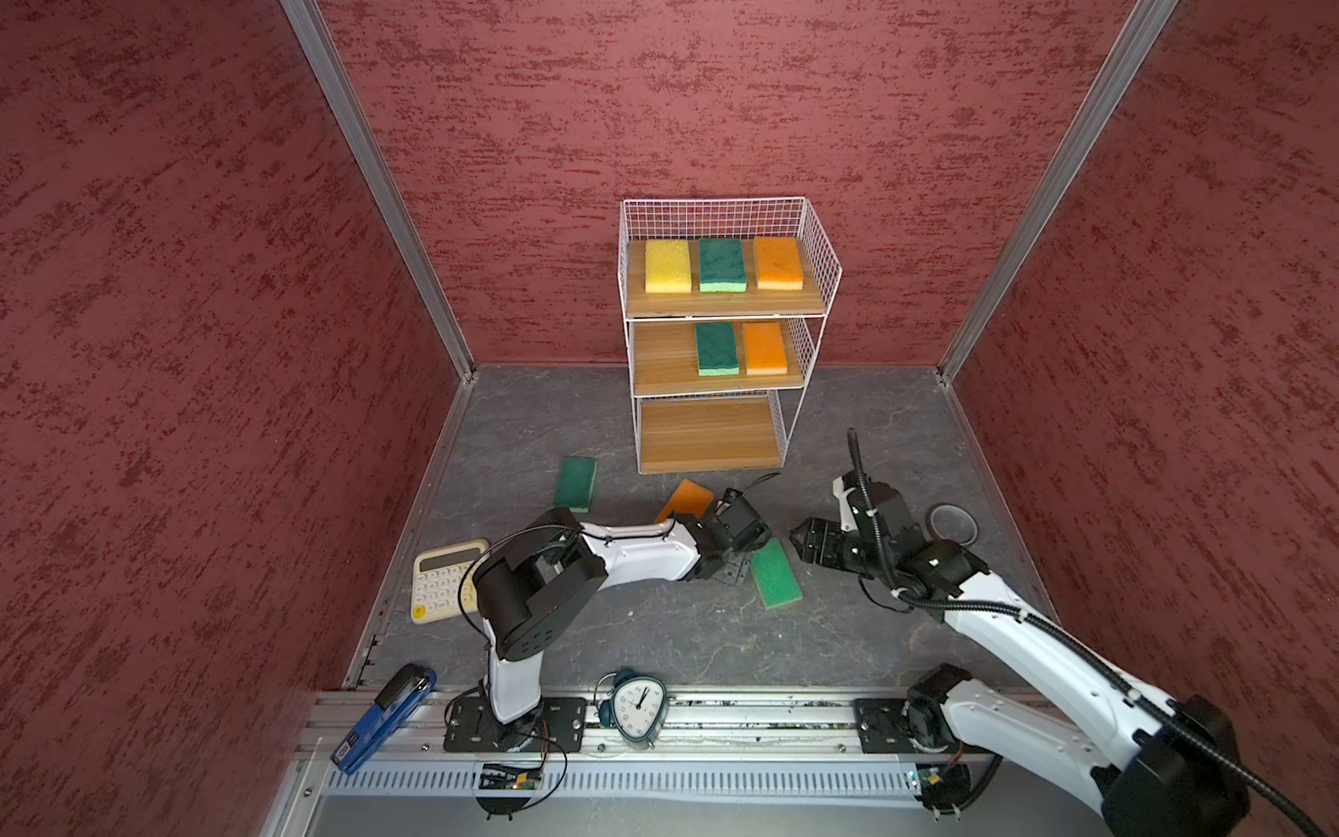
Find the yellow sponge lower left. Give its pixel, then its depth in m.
(667, 261), 0.779 m
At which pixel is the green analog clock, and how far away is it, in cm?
(634, 706), 74.1 cm
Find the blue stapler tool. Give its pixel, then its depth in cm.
(411, 684), 76.7 cm
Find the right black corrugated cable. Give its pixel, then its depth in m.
(1118, 685), 0.440 m
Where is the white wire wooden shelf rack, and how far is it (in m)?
(728, 301), 0.751 m
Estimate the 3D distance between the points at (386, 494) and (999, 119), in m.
1.263
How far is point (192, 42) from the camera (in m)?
0.575
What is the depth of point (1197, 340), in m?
0.662
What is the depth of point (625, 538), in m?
0.548
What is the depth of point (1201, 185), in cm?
65.5
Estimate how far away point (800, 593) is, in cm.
87.5
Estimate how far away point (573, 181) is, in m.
0.907
